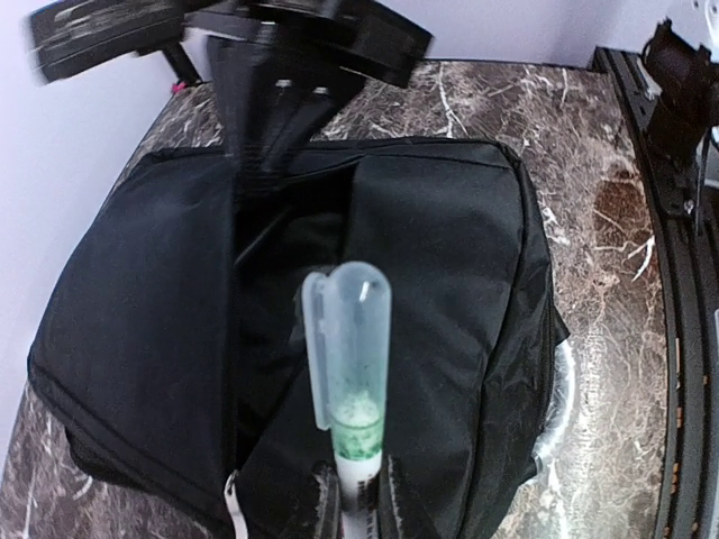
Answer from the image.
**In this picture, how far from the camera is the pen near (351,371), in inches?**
approximately 2.7 inches

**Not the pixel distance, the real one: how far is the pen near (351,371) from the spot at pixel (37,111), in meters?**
approximately 0.599 meters

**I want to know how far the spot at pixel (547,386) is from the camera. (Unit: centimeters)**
approximately 19.9 centimeters

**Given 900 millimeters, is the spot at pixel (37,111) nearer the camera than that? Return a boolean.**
true

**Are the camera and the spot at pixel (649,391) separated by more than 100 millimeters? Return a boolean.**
true

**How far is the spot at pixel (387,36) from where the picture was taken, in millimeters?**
approximately 125 millimeters

